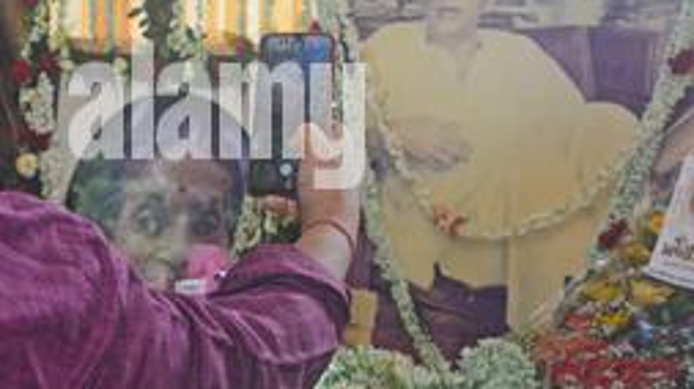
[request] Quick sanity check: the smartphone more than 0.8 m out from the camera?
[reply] Yes
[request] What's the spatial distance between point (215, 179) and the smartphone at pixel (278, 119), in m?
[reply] Around 0.08 m, point to point.
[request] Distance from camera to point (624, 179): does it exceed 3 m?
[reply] No
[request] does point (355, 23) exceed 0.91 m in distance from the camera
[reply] Yes
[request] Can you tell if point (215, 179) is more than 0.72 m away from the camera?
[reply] Yes
